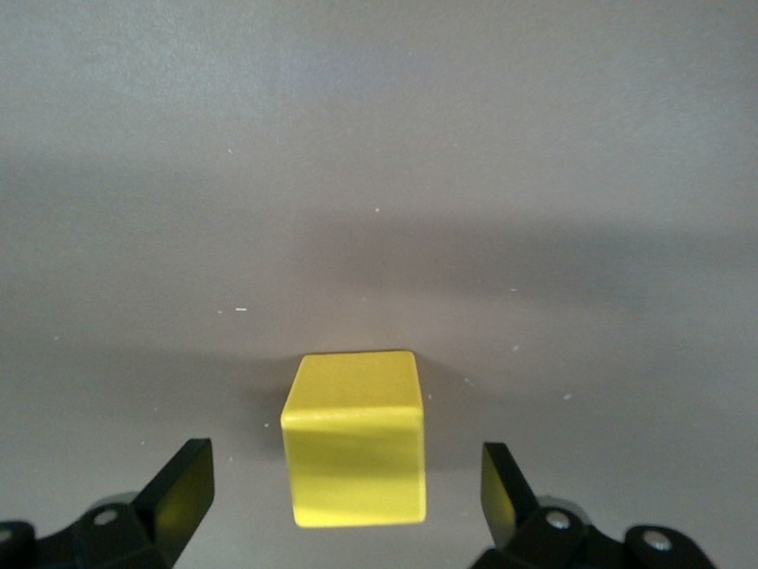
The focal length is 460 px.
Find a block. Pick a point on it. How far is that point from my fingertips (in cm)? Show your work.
Where the fingertips would meet: at (351, 453), depth ~ 16.4 cm
Block: at (357, 456), depth ~ 16.0 cm
Forward = object depth - fingertip depth = 16.0 - 16.4 = -0.4 cm
Right of the fingertips ~ 0.2 cm
Down from the fingertips ~ 0.0 cm
Distance = sqrt(forward**2 + right**2 + down**2) = sqrt((-0.4)**2 + 0.2**2 + 0.0**2) = 0.4 cm
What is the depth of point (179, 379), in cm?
20.8
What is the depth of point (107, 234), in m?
0.19
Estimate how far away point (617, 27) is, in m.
0.17
